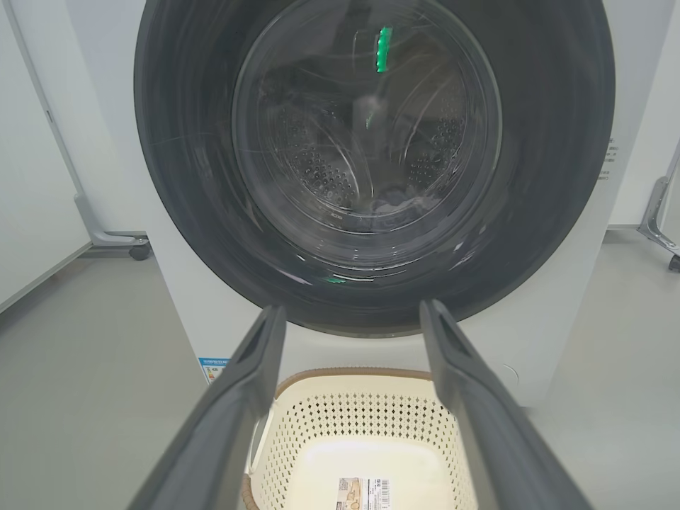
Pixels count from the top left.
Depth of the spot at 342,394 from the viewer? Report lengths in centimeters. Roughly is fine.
54 cm
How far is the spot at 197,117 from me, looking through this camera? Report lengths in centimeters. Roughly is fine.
40 cm
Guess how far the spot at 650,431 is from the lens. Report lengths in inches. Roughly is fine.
22 in
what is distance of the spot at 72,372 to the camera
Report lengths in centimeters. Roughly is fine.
72 cm
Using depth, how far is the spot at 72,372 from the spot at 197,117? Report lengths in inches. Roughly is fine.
26 in
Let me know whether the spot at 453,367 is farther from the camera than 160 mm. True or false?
false
